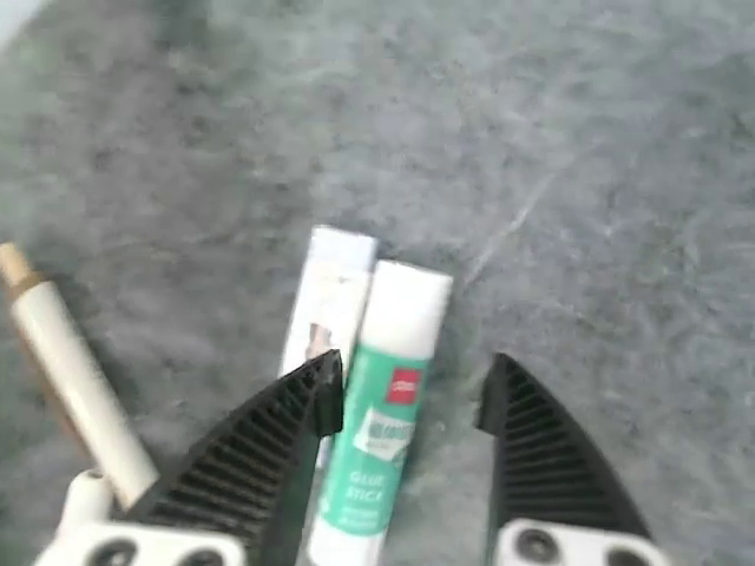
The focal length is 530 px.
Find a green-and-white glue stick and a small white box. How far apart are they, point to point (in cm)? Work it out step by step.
Green-and-white glue stick: at (407, 301), depth ≈ 13.6 cm
Small white box: at (336, 274), depth ≈ 14.5 cm
Offset across the image ≈ 2.0 cm
Depth offset = 14.5 - 13.6 = 0.9 cm
Total distance = sqrt(offset across the image^2 + depth offset^2) = sqrt(2.0^2 + 0.9^2) = 2.2 cm
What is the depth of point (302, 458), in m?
0.102
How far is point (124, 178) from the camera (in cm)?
14.7
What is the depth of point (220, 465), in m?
0.090
